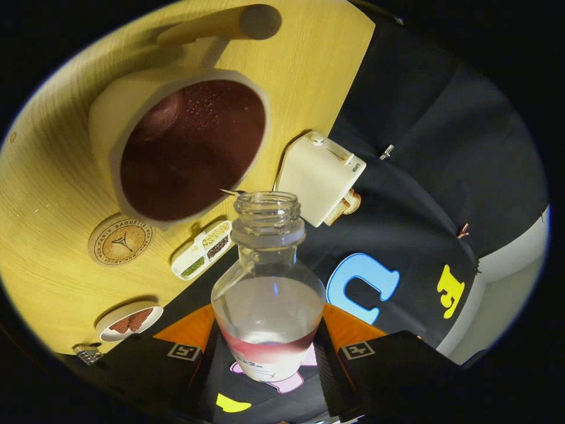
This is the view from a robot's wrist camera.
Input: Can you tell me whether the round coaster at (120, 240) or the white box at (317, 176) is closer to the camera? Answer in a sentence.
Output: Out of the round coaster at (120, 240) and the white box at (317, 176), closest to the camera is the round coaster.
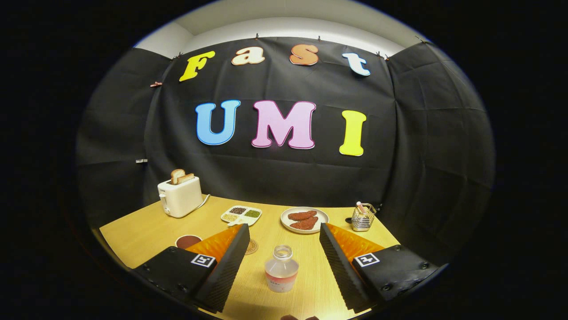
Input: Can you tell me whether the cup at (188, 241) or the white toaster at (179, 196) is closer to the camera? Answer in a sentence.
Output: Out of the cup at (188, 241) and the white toaster at (179, 196), closest to the camera is the cup.
